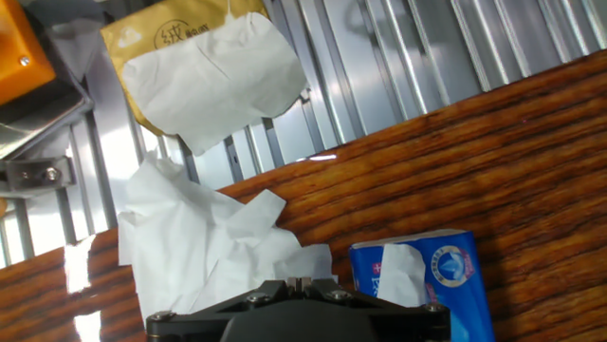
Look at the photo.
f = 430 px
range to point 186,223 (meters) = 0.359
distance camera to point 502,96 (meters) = 0.391
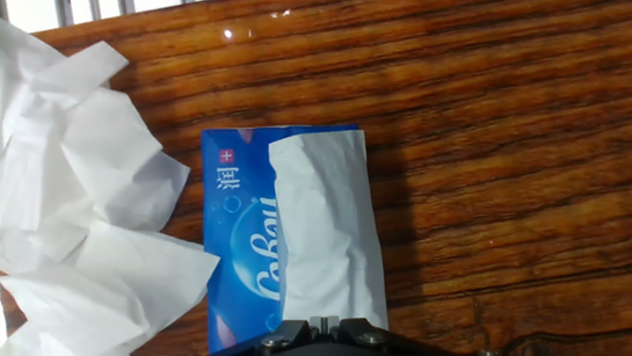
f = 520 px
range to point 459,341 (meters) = 0.353
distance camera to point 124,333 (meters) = 0.272
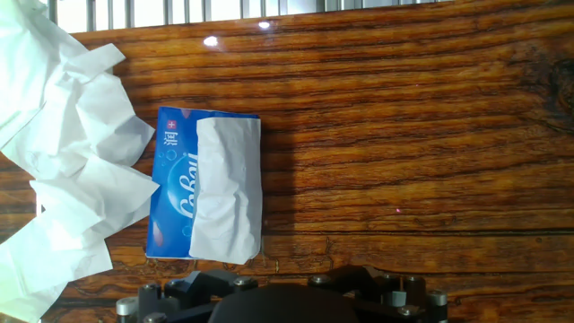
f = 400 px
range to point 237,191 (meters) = 0.362
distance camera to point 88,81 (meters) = 0.399
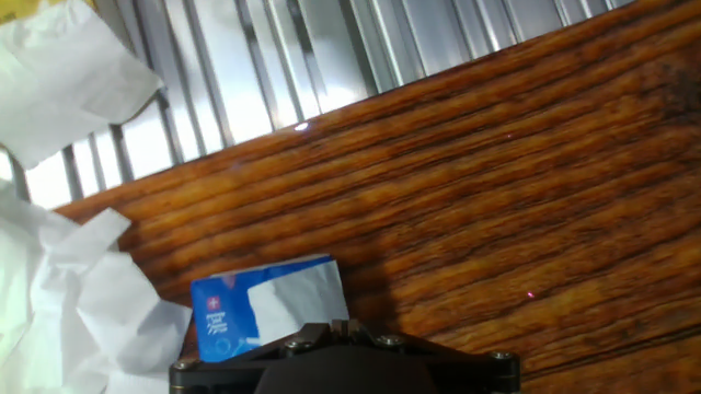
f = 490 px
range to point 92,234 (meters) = 0.360
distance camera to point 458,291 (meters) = 0.367
